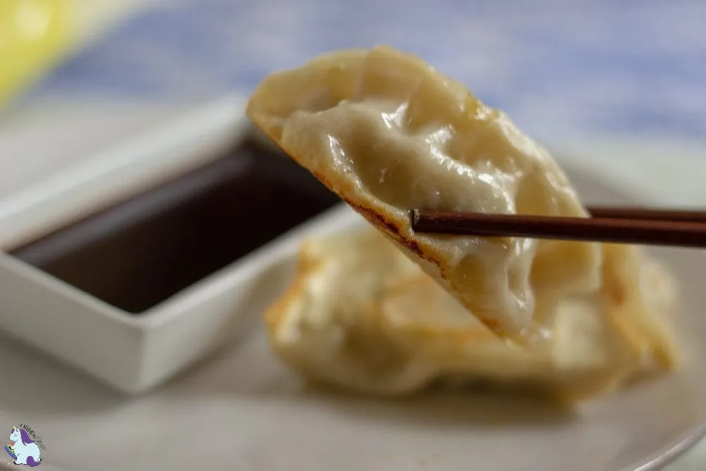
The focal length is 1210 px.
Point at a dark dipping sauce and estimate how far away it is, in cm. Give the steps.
Location: (182, 227)
Opposite edges: (49, 272), (315, 179)
Span in the image = sqrt((315 - 49)**2 + (272 - 179)**2) = 282 px
Real span ~ 5.9 cm
Distance = focal length * real span / span in the image = 1210 * 5.9 / 282 = 25.3 cm
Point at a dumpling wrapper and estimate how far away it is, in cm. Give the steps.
Location: (438, 335)
Opposite edges: (265, 316), (675, 347)
Span in the image = sqrt((675 - 265)**2 + (347 - 316)**2) = 411 px
Real span ~ 7.8 cm
Distance = focal length * real span / span in the image = 1210 * 7.8 / 411 = 23.0 cm
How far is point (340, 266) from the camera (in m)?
0.247
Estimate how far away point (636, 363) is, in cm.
22.6
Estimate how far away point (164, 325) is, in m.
0.220
